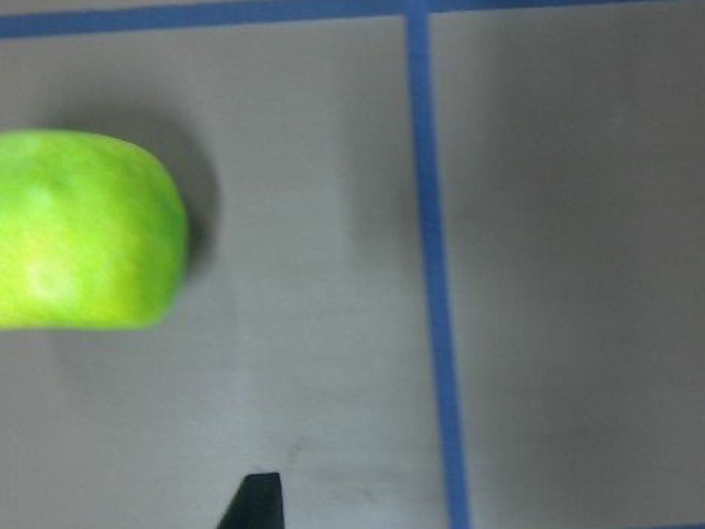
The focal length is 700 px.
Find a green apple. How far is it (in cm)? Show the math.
Location: (67, 221)
Opposite edges: (68, 131), (68, 326)
Size in pixels = 326 - 131 = 195 px
Actual size: about 6.7 cm
Distance from the camera = focal length * actual size / size in pixels = 700 * 6.7 / 195 = 24.1 cm
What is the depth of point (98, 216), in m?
0.23
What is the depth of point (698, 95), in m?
0.30
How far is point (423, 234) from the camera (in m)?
0.30
